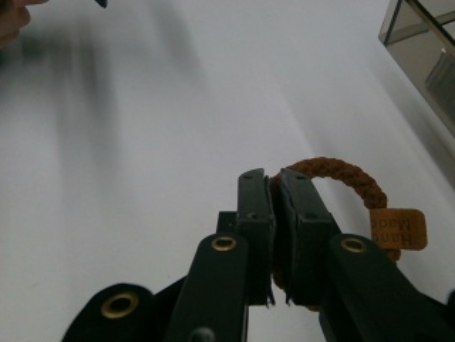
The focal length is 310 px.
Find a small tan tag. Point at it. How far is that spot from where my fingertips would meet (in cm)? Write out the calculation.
Where the fingertips would meet: at (263, 194), depth ≈ 11.2 cm
Small tan tag: at (398, 230), depth ≈ 8.4 cm
Ahead = object depth − fingertip depth = 8.4 − 11.2 = -2.8 cm
Right of the fingertips ≈ 3.5 cm
Down from the fingertips ≈ 0.8 cm
Straight-line distance = √(ahead² + right² + down²) = √((-2.8)² + 3.5² + 0.8²) = 4.6 cm
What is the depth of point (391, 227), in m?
0.085
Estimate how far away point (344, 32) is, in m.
0.257
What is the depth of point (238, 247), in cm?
6.9
